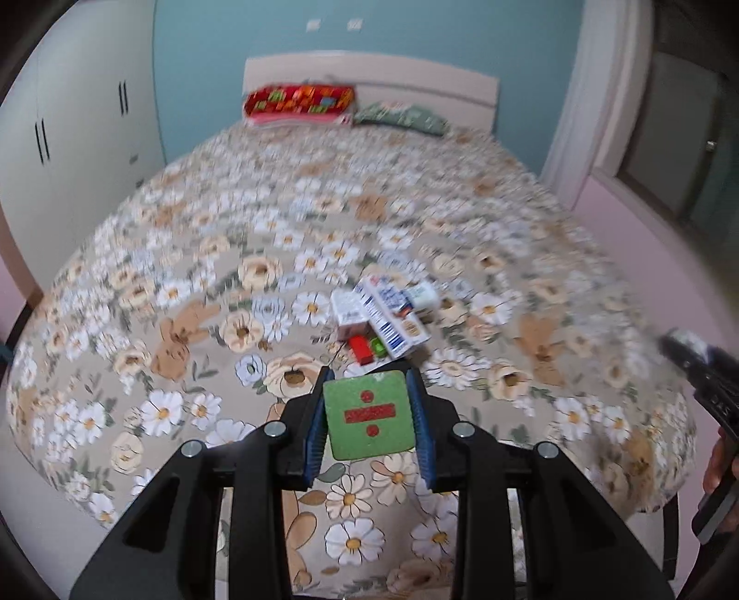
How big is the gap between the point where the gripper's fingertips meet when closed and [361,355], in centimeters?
26.5

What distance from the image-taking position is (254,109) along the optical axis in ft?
3.993

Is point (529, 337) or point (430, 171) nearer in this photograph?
point (529, 337)

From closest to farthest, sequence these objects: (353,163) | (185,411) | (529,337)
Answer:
(185,411) < (529,337) < (353,163)

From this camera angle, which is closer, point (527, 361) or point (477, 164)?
point (527, 361)

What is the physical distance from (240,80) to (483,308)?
2.213 m

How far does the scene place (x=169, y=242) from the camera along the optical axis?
56.0cm

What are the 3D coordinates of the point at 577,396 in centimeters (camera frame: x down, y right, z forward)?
(15.0, 34.2, 36.6)

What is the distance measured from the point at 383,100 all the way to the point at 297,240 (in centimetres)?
159.5

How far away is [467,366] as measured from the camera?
0.402 m

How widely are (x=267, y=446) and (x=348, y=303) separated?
0.346 metres

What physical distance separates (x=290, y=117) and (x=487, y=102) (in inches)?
53.68

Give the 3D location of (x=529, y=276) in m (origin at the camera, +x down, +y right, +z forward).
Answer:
(-0.070, 0.361, 0.578)

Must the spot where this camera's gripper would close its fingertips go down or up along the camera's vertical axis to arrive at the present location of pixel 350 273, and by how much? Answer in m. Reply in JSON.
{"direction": "up", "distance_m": 0.097}

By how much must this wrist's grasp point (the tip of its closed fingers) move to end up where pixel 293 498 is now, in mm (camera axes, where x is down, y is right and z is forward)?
(181, -89, 126)

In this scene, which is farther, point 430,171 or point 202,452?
point 430,171

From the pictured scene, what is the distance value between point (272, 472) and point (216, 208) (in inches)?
31.75

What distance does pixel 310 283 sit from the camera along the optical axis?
1.597 ft

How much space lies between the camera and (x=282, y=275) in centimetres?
49.7

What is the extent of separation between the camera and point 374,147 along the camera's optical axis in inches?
43.74

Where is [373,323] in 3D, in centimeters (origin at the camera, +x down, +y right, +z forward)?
(2.3, 0.2, 39.1)

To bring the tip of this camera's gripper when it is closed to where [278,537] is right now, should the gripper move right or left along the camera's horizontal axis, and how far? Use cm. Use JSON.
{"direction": "left", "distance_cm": 2.1}

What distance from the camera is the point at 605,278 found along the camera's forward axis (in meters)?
0.616

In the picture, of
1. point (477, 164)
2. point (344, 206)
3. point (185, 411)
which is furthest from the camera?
point (477, 164)

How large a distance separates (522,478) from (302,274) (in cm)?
48.4

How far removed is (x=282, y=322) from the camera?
428mm

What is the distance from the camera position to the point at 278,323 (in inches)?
16.76
